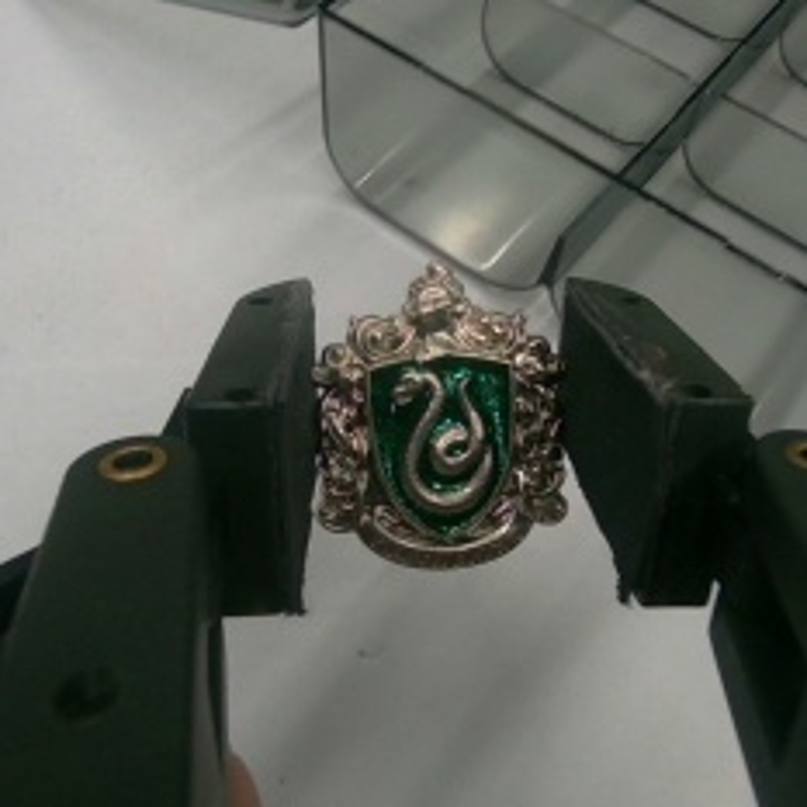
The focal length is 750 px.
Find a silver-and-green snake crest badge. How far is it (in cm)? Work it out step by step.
Pixel: (441, 469)
Edges: (437, 268), (444, 566)
Apparent size = √((444 - 437)² + (566 - 268)²) = 298 px
Actual size ≈ 3.9 cm
Depth = focal length · actual size / apparent size = 750 · 3.9 / 298 = 9.8 cm
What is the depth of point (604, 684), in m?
0.13
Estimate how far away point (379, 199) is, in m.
0.17
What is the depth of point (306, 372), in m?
0.09
